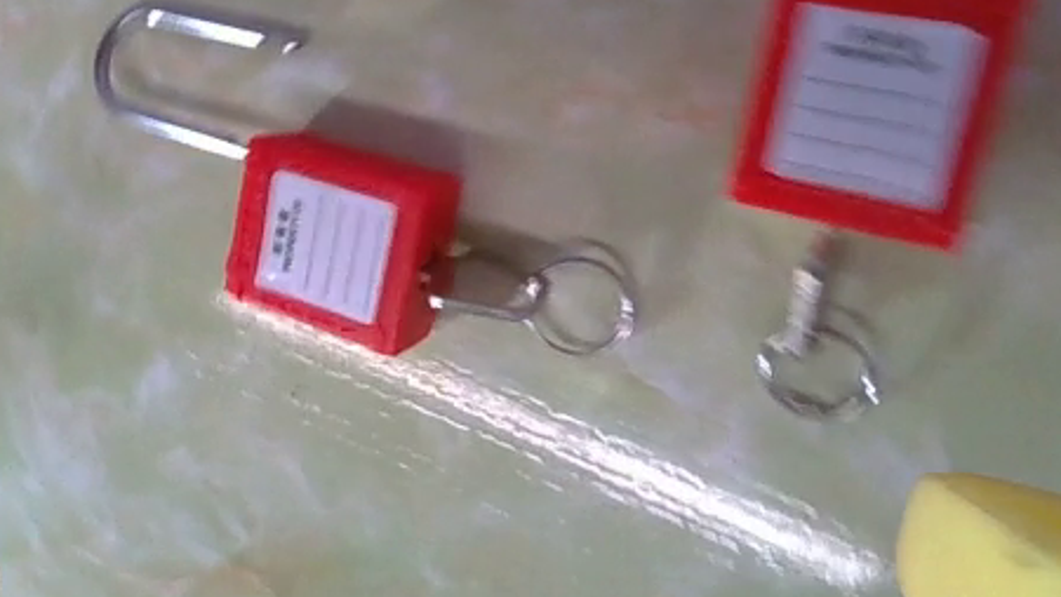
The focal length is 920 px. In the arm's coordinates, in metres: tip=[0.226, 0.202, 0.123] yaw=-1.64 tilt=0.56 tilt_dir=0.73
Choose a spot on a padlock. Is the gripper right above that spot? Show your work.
Padlock: at (347, 231)
Spot straight below the gripper: (650, 314)
Offset right in the picture ≈ -0.060 m
Offset up in the picture ≈ 0.019 m
Picture right, in the arm's axes = (cos(yaw), sin(yaw)) = (cos(-1.64), sin(-1.64)) = (-0.069, -0.998)
Picture up, in the arm's axes = (-sin(yaw), cos(yaw)) = (0.998, -0.069)
Move = offset right × picture right + offset up × picture up = -0.060 × (-0.069, -0.998) + 0.019 × (0.998, -0.069) = (0.023, 0.059) m
New position = tip + move = (0.226, 0.202) + (0.023, 0.059) = (0.249, 0.261) m
Length of the move = √(0.023² + 0.059²) = 0.063 m
Lined up (within 0.02 m)? 0.063 ≥ 0.02, so no
